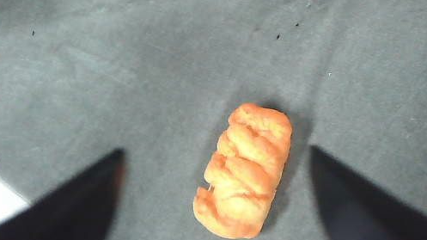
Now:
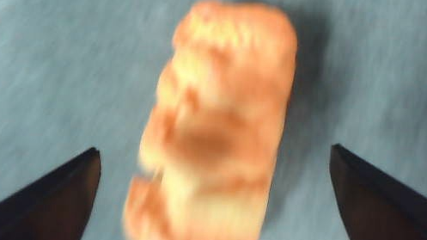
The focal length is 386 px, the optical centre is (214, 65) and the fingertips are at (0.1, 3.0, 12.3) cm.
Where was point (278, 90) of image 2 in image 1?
[280, 153]
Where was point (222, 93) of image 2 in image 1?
[251, 149]
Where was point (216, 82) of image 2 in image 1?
[249, 143]
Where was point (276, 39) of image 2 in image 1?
[280, 127]
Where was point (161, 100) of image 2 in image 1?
[219, 149]
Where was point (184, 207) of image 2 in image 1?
[224, 203]
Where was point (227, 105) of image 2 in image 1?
[253, 155]
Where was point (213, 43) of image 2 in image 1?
[249, 124]
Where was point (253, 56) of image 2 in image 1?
[268, 133]
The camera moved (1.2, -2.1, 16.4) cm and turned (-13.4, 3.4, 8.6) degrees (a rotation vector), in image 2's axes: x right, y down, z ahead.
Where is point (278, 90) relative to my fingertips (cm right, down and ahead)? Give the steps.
Same point in image 1: (280, 153)
Lens distortion: small
With the camera's turn undone = (280, 153) rotated by (13.4, -3.4, -8.6) degrees = (261, 52)
Shift in y = 52 - 90 = -38 px
Pixels from centre = 52 - 65 = -13 px
Depth = (focal length * move down - pixels from centre * move ahead) / shift = (386 * (-2.1) - (-13) * 16.4) / (-38) = (-810.6 - (-213.2)) / (-38) = -597.4 / (-38) = 15.7 cm
Right of the camera = (x - centre x) * depth / focal length = (278 - 214) * 15.7 / 386 = 2.6 cm
Down from the camera = (y - centre y) * depth / focal length = (90 - 65) * 15.7 / 386 = 1.0 cm
From the fingertips = (right, down, depth) - fingertips = (2.6, 1.0, 15.7) - (0.1, 3.0, 12.3) = (2.5, -2.0, 3.4) cm
If I closed now, would that point be between the fingertips? no
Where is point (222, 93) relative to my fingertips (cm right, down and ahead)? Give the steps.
Same point in image 1: (251, 149)
Lens distortion: small
With the camera's turn undone = (251, 149) rotated by (13.4, -3.4, -8.6) degrees = (233, 53)
Shift in y = 53 - 93 = -40 px
Pixels from centre = 53 - 65 = -12 px
Depth = (focal length * move down - pixels from centre * move ahead) / shift = (386 * (-2.1) - (-12) * 16.4) / (-40) = (-810.6 - (-196.8)) / (-40) = -613.8 / (-40) = 15.3 cm
Right of the camera = (x - centre x) * depth / focal length = (222 - 214) * 15.3 / 386 = 0.3 cm
Down from the camera = (y - centre y) * depth / focal length = (93 - 65) * 15.3 / 386 = 1.1 cm
From the fingertips = (right, down, depth) - fingertips = (0.3, 1.1, 15.3) - (0.1, 3.0, 12.3) = (0.2, -1.9, 3.0) cm
If I closed now, would that point be between the fingertips? no
